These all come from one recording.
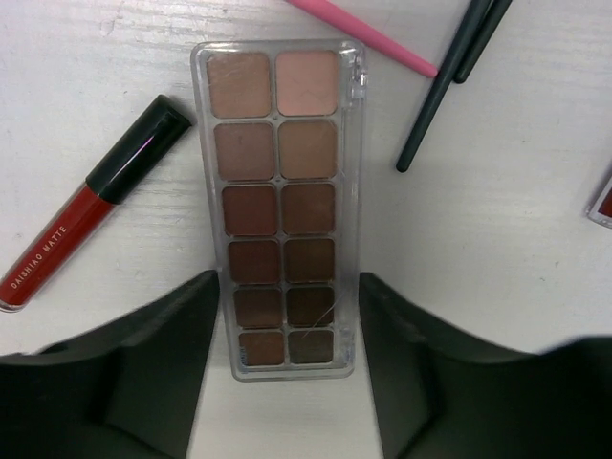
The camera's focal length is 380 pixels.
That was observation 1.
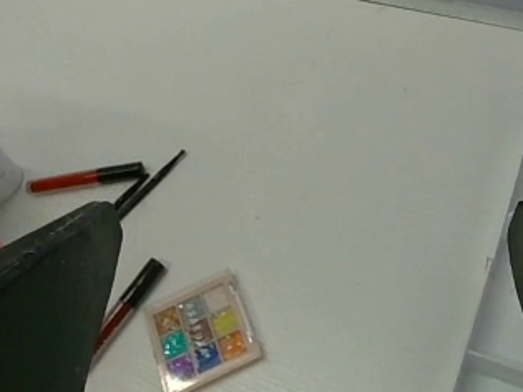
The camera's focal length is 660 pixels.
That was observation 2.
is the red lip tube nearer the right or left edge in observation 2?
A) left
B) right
A
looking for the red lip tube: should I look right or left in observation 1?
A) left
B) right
A
